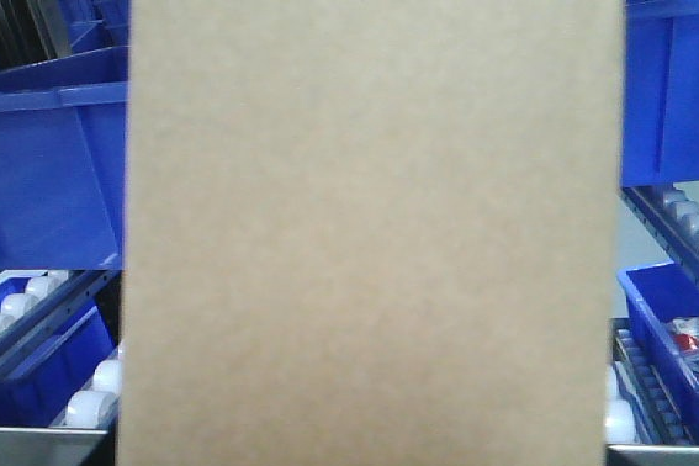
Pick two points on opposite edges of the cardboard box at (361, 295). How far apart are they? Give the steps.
Physical span ≈ 5.7 cm
Endpoints: (123, 289), (609, 302)
Span in pixels = sqrt((609 - 123)^2 + (302 - 289)^2) = 486 px
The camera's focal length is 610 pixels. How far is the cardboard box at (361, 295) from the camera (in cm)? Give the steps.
Distance = focal length * physical span / span in pixels = 610 * 5.7 / 486 = 7.2 cm
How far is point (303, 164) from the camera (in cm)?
7.1
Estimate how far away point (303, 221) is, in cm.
7.2
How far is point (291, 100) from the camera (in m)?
0.07
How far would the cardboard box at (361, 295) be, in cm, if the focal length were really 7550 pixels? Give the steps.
Distance = focal length * physical span / span in pixels = 7550 * 5.7 / 486 = 88.5 cm
